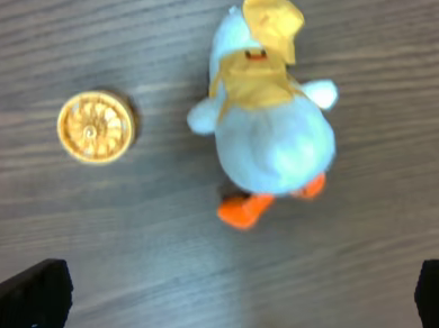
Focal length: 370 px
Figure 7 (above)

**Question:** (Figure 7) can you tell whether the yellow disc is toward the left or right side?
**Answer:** left

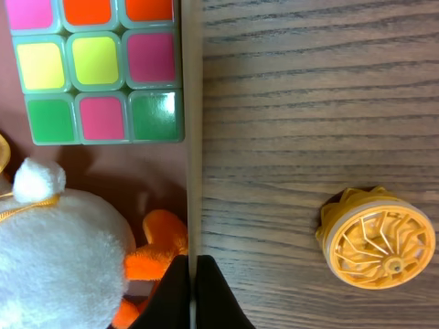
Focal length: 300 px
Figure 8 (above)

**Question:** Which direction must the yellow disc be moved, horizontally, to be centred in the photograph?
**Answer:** left

